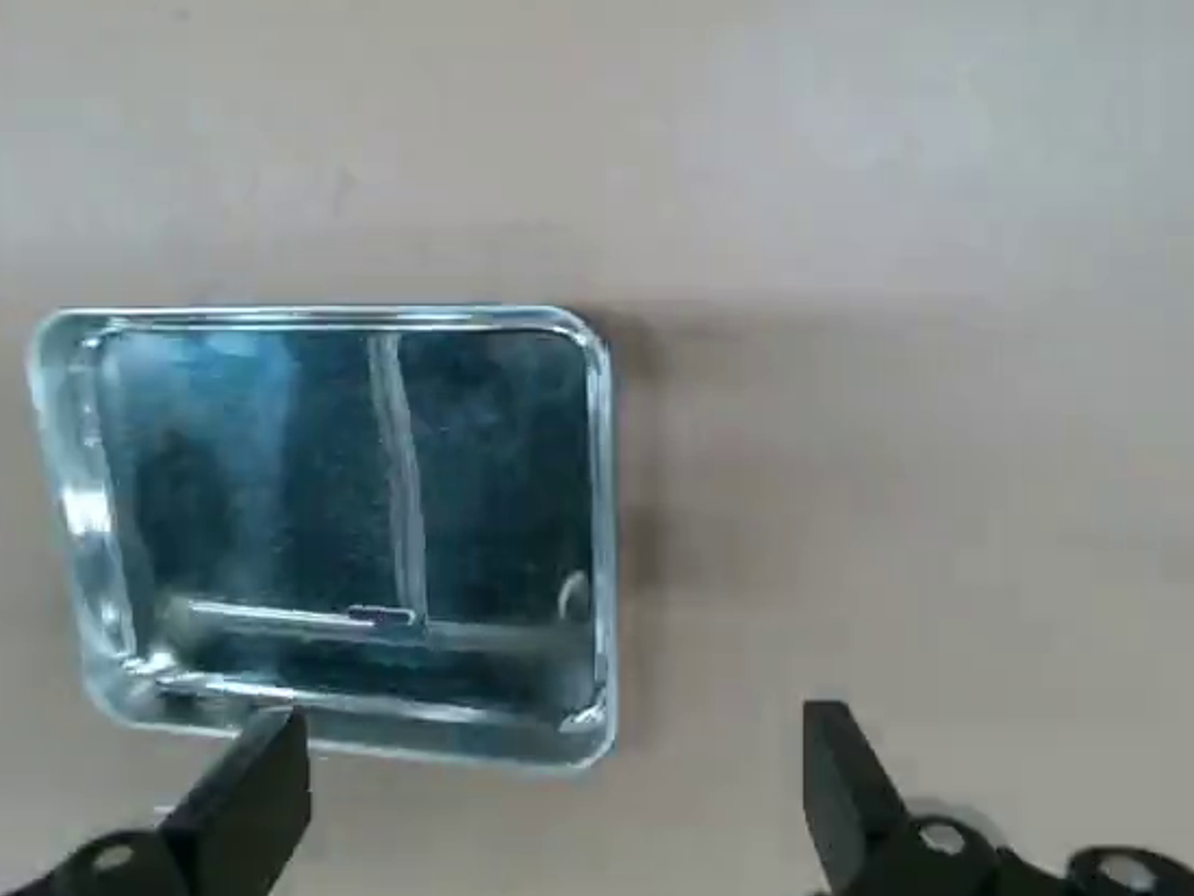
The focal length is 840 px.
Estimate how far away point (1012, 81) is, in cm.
30.0
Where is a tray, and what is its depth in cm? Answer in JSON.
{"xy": [335, 519], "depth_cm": 38.5}
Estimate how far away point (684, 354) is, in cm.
34.4
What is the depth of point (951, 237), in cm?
31.5
